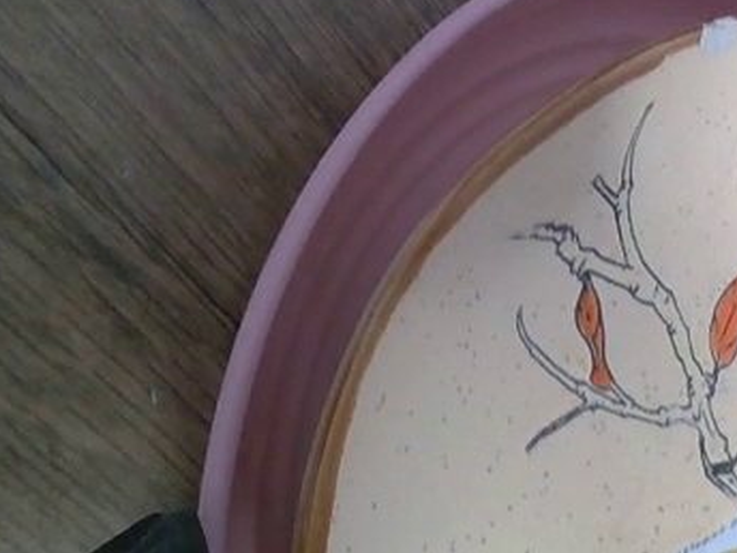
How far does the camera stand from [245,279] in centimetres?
13.5

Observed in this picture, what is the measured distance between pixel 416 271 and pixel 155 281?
0.145 ft

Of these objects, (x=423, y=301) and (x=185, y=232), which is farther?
(x=185, y=232)

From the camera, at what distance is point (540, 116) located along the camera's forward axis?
4.35 inches

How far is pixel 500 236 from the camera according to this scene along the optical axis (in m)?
0.11

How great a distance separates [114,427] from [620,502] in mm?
77

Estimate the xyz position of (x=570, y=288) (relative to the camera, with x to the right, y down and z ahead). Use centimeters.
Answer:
(3.0, 0.2, 12.1)

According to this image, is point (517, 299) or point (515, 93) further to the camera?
point (515, 93)

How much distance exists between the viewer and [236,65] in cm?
13.4

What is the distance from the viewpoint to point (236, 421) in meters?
0.12

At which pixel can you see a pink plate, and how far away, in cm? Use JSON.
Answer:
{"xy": [341, 226], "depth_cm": 13.0}

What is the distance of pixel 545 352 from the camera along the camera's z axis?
0.395 feet

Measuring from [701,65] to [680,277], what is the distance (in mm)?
34

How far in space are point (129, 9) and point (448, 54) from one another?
4.9 centimetres

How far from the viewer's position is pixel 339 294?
5.04 inches

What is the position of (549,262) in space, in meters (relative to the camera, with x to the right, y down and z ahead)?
(0.026, -0.002, 0.117)

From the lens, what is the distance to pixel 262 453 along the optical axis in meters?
0.12

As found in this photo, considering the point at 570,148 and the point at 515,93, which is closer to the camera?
the point at 570,148
